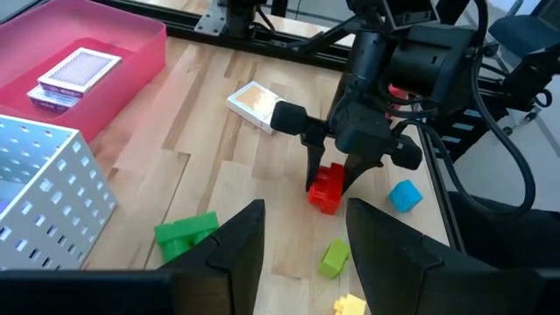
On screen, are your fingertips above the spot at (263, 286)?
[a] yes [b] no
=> [a]
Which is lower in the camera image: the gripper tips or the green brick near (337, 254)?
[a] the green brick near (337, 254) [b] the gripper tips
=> [a]
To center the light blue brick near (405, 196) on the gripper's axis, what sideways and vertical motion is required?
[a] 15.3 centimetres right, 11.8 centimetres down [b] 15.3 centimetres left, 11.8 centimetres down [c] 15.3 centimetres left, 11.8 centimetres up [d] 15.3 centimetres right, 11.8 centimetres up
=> [a]
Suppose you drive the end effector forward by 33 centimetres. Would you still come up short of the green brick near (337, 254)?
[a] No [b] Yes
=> [a]
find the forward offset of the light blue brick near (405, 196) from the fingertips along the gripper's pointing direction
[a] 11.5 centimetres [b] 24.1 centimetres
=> [b]
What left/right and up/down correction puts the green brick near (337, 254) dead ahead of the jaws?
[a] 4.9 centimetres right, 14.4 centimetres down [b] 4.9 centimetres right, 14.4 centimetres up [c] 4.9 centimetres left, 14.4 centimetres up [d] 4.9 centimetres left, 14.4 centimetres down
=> [a]
